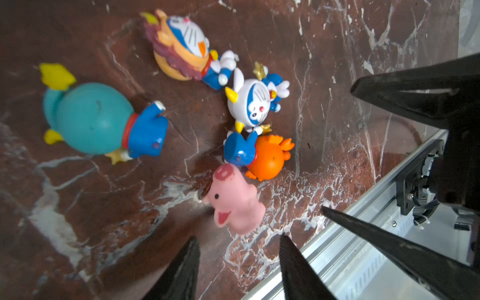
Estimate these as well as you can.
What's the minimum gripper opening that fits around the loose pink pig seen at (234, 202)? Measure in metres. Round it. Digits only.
0.03

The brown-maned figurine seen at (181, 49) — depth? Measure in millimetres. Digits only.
80

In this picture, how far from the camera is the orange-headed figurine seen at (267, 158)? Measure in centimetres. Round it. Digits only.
11

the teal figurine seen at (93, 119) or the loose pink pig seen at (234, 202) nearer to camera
teal figurine

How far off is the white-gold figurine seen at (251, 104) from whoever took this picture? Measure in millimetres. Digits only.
103

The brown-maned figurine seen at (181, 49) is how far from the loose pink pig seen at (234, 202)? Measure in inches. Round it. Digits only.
3

